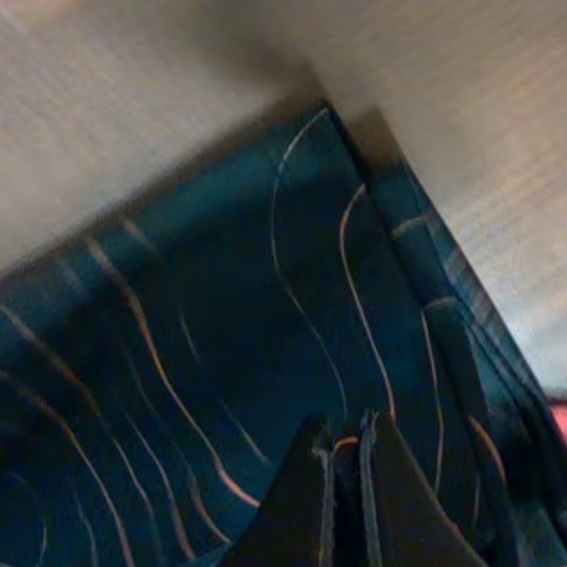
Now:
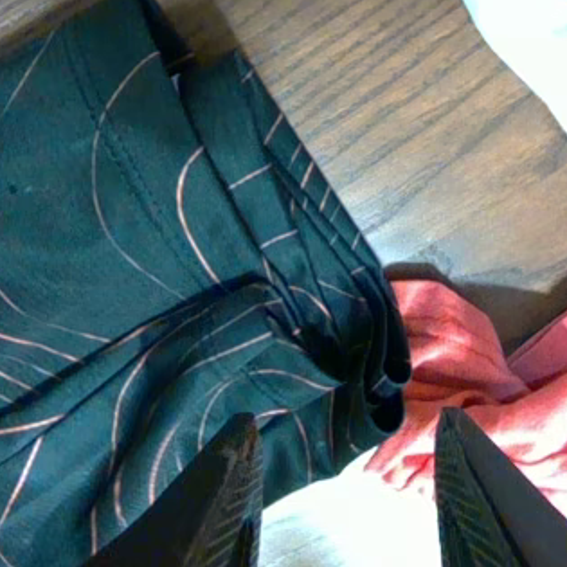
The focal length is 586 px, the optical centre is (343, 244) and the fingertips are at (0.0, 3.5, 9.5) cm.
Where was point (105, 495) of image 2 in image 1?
out of view
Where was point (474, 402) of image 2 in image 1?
out of view
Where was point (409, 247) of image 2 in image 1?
[556, 373]
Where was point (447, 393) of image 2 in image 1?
out of view
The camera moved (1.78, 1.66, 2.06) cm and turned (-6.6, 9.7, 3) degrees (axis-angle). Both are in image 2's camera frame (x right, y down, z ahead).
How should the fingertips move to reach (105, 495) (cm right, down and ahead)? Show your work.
In image 1: out of view, so can't triangulate
Estimated depth ~ 18.9 cm
Right of the camera ~ -7.8 cm
Down from the camera ~ 8.2 cm
From the fingertips = (right, down, depth) - fingertips = (-7.8, 8.2, 18.9) - (0.0, 3.5, 9.5) = (-7.8, 4.7, 9.4) cm
If I closed now, would that point be between the fingertips? no
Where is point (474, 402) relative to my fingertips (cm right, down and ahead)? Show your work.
In image 1: out of view, so can't triangulate
Estimated depth ~ 18.7 cm
Right of the camera = (x - centre x) * depth / focal length = (474 - 343) * 18.7 / 586 = 4.2 cm
Down from the camera = (y - centre y) * depth / focal length = (402 - 244) * 18.7 / 586 = 5.0 cm
From the fingertips = (right, down, depth) - fingertips = (4.2, 5.0, 18.7) - (0.0, 3.5, 9.5) = (4.2, 1.5, 9.2) cm
If I closed now, would that point be between the fingertips? no
